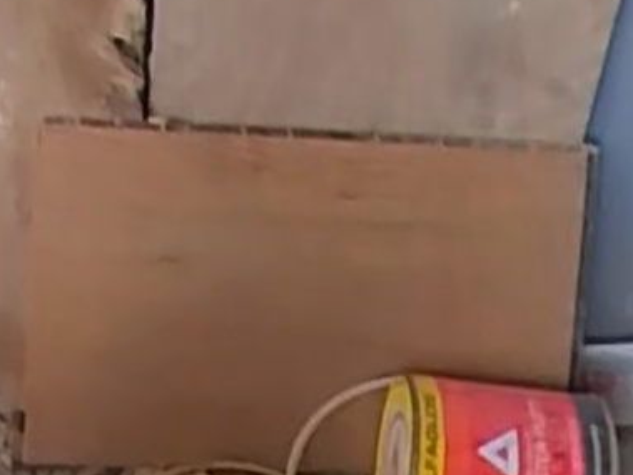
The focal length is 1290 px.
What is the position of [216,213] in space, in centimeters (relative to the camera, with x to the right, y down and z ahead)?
(-8.5, -2.1, 109.7)

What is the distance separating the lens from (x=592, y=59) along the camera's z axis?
1.088m

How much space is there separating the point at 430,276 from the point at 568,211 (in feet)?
0.441

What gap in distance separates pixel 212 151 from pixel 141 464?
0.278 meters

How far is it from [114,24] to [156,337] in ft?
0.871

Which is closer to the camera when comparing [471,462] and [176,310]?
[471,462]

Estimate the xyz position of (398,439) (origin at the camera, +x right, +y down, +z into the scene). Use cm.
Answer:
(6.6, 16.2, 104.6)

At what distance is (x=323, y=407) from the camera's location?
1.096 metres

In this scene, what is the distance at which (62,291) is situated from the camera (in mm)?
1112

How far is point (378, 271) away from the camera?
111.7 centimetres

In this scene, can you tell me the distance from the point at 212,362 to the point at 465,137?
0.296m

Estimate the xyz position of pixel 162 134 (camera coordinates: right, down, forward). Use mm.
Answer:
(-129, -87, 1085)

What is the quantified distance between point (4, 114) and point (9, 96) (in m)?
0.019

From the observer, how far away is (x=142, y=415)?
1110 mm

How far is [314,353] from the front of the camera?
1096mm

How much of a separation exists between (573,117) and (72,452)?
1.724ft

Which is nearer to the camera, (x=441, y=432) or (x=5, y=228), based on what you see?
(x=441, y=432)

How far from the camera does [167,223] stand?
1094 millimetres

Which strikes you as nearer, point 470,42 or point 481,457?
point 481,457

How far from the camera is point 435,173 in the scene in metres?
1.112

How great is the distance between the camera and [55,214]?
109.4 cm
